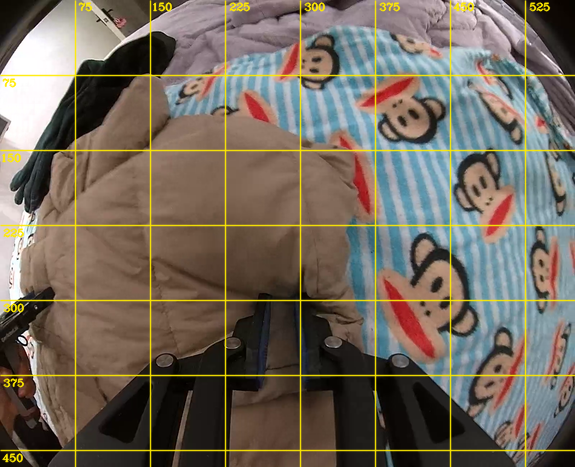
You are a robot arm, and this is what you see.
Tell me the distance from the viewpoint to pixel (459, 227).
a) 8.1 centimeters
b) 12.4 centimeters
b
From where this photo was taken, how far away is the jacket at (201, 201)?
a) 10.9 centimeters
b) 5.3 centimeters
a
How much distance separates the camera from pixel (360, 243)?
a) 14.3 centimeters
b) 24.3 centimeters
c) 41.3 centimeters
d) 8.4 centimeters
a
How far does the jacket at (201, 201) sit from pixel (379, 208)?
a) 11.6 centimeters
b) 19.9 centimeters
a
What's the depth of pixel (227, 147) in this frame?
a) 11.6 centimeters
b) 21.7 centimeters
a
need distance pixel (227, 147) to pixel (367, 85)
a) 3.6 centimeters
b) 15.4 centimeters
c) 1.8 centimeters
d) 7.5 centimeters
b
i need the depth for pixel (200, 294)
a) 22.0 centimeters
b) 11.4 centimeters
b
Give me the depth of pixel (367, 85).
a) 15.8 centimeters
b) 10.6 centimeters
a
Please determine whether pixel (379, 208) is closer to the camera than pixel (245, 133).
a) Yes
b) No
b
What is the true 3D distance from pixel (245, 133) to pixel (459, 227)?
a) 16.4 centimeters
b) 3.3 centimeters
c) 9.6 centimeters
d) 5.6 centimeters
a
